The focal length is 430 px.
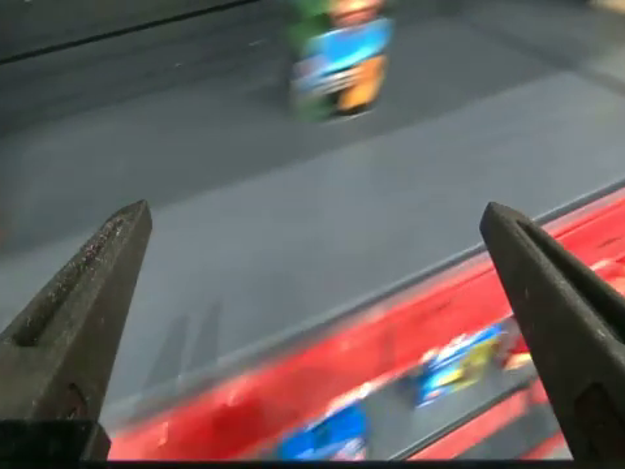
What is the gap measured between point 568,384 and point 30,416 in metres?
0.099

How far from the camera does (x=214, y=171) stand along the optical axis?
272 mm

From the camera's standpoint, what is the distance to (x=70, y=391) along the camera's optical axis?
0.244ft

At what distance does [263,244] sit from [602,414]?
0.574 feet

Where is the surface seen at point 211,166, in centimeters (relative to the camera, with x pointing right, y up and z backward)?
(-6.6, 4.5, -27.6)

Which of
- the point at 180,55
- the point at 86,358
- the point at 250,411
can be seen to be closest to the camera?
the point at 86,358

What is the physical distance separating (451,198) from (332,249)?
0.080 meters

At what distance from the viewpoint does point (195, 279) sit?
0.217 meters

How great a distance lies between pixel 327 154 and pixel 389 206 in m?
0.060

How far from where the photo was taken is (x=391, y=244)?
234 mm

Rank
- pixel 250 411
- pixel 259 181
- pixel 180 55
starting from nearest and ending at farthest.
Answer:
1. pixel 250 411
2. pixel 259 181
3. pixel 180 55

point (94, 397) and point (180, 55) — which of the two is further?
point (180, 55)

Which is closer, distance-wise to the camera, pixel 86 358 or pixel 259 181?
pixel 86 358

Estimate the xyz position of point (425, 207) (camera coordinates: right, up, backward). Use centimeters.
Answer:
(6.5, 1.6, -25.1)

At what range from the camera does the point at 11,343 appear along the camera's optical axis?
0.239 ft

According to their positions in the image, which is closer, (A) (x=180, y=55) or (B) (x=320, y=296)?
(B) (x=320, y=296)

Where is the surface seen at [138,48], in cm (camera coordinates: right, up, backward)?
(-15.1, 16.1, -35.8)

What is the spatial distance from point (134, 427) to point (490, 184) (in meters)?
0.232

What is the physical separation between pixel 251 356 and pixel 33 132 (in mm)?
240

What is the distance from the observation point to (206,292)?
0.213 m

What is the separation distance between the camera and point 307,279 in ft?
0.718

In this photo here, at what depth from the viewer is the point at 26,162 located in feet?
0.896

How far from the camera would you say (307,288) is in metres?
0.215
